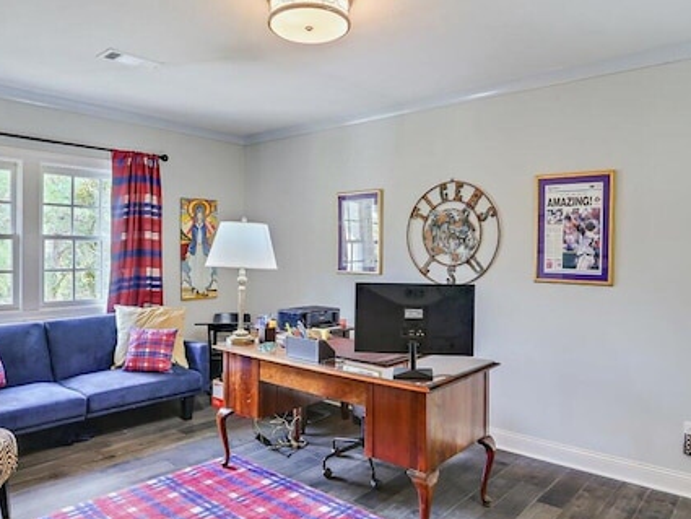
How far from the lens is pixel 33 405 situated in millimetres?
3172

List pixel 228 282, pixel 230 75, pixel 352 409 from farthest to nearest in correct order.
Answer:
pixel 228 282 > pixel 352 409 > pixel 230 75

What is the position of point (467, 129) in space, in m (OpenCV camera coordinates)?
(0.87, -0.93, 3.72)

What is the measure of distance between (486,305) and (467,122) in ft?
4.26

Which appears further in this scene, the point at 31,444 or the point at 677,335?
the point at 31,444

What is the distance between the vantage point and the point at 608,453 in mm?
3121

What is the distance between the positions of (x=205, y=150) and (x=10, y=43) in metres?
2.19

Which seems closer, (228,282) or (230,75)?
(230,75)

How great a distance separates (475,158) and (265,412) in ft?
7.28

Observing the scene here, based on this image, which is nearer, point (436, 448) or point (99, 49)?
point (436, 448)

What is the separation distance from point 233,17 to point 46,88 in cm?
202

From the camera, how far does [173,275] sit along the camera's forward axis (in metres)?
4.76

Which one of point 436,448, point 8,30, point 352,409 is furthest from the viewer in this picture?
point 352,409

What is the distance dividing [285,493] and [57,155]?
10.2 feet

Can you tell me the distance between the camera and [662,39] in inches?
109

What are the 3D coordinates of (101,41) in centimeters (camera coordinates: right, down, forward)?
(-135, -121, 288)

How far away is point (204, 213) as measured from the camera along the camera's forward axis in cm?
500

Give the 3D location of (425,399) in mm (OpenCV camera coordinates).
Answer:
(340, 599, 2214)

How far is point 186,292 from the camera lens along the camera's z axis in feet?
15.9

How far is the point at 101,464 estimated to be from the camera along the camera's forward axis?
10.4ft

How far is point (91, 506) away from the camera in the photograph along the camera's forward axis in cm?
263

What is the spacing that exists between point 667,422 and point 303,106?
3260 millimetres

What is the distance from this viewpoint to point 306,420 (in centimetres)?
408
